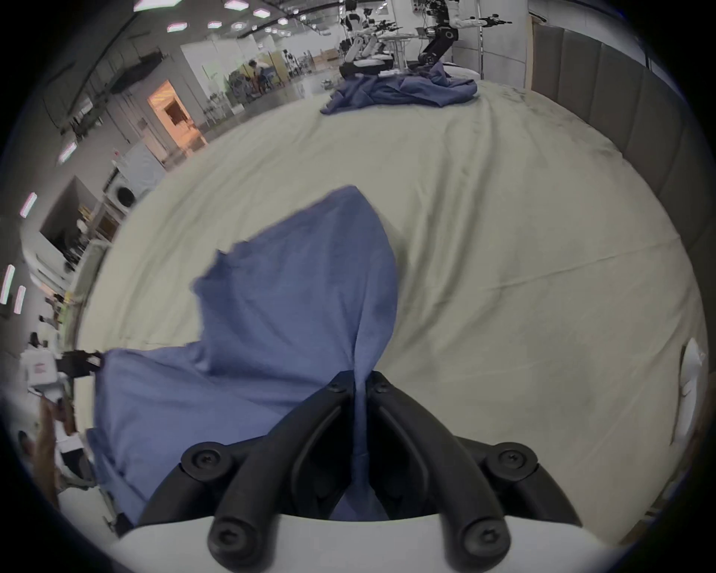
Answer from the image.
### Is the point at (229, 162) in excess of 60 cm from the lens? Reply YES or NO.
NO

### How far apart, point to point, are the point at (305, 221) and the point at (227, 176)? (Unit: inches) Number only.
11.3

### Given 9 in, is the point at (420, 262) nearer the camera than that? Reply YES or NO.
YES

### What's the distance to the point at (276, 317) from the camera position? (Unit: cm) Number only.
14.5

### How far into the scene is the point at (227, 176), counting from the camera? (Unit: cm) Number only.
32.0

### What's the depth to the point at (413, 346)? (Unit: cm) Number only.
12.9

